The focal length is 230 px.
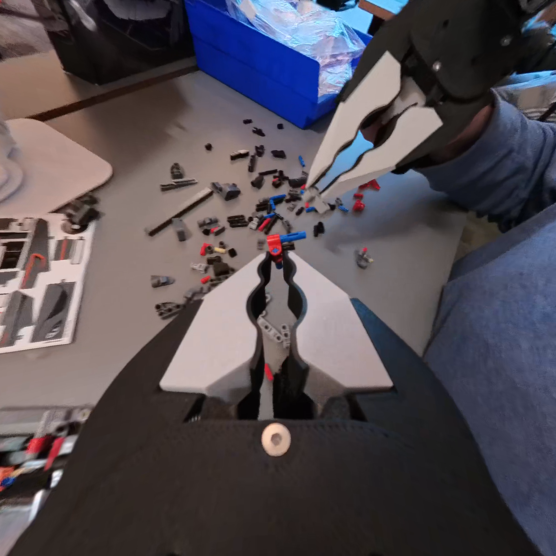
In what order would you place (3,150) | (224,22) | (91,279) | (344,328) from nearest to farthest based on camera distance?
(344,328), (91,279), (3,150), (224,22)

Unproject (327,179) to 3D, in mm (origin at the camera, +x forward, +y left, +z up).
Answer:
(377, -81, 160)

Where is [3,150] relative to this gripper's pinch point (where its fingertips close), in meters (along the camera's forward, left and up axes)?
(0.127, 0.328, 0.137)

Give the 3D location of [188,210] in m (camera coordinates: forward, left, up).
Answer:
(0.293, 0.113, 0.085)

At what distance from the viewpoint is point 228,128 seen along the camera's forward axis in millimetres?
395

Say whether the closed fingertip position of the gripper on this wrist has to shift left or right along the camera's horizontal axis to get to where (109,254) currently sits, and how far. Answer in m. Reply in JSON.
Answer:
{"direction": "left", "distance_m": 0.180}

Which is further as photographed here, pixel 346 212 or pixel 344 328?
pixel 346 212

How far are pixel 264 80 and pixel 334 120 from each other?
329 mm

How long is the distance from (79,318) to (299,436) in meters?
0.25

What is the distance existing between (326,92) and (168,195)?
32.1cm

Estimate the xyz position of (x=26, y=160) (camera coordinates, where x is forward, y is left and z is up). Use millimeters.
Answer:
(285, 307, 144)

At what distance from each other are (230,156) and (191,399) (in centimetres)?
36.4

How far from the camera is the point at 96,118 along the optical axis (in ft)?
1.14

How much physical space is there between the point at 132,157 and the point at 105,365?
0.28m

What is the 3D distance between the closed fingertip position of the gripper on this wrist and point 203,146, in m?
0.30

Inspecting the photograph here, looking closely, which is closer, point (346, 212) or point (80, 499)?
point (80, 499)

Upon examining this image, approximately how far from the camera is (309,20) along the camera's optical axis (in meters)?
0.40

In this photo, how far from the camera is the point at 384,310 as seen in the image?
0.904ft

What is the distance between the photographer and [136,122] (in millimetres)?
362

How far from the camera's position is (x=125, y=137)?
34.0cm

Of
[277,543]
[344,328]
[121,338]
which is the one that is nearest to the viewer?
[277,543]

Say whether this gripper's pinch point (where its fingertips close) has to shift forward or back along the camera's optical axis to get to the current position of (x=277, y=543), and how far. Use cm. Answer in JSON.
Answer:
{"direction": "back", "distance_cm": 11.5}

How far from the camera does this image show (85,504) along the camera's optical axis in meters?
0.04

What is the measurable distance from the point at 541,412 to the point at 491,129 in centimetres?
25.4

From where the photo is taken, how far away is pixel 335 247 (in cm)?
31.0

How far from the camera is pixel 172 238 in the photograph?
0.892ft

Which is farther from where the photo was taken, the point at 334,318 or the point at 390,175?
the point at 390,175
